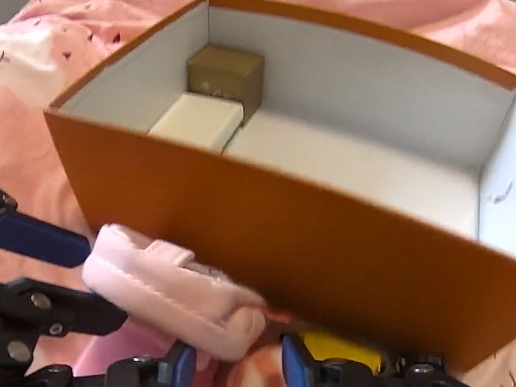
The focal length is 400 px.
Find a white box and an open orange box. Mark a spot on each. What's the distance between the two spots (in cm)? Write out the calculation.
White box: at (197, 123), depth ~ 32.2 cm
Open orange box: at (300, 231), depth ~ 18.8 cm
Gap in the image plane ~ 11.7 cm
Depth gap = 32.2 - 18.8 = 13.4 cm
Distance = sqrt(gap in the image plane**2 + depth gap**2) = sqrt(11.7**2 + 13.4**2) = 17.8 cm
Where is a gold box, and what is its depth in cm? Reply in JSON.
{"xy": [226, 76], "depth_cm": 32.5}
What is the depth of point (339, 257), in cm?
18.9
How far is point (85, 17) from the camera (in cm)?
42.2
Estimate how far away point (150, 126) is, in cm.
31.8
